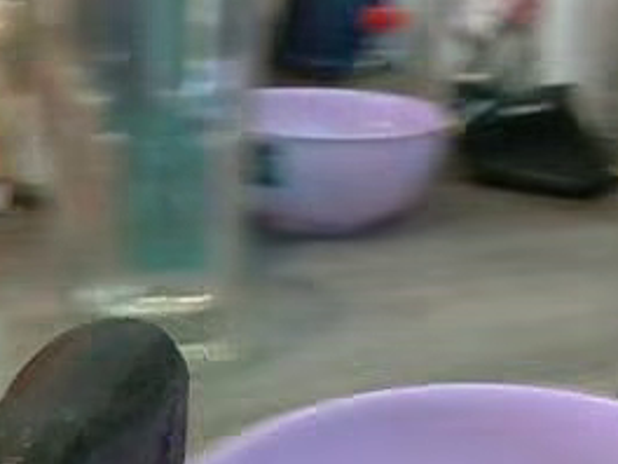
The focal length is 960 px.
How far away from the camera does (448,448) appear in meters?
0.216

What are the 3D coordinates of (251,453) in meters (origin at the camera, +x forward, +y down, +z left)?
(0.194, 0.045, 0.011)

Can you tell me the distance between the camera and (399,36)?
25.45 inches

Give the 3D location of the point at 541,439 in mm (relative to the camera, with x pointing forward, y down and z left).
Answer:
(215, 48, -54)

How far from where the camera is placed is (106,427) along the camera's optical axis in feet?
0.256

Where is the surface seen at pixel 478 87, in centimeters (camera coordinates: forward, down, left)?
(66.4, -9.9, -11.8)

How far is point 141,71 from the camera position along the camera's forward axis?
32.0cm

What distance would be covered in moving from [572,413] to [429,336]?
7.50 inches

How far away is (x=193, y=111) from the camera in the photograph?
13.08 inches

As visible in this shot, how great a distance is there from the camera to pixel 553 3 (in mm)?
648

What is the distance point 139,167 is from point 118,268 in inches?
1.51

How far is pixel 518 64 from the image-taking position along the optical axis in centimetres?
66.0

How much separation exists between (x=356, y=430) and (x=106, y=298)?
0.164m

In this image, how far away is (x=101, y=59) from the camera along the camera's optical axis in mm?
315

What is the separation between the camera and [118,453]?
0.262ft

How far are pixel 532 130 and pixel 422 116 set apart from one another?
0.324 ft
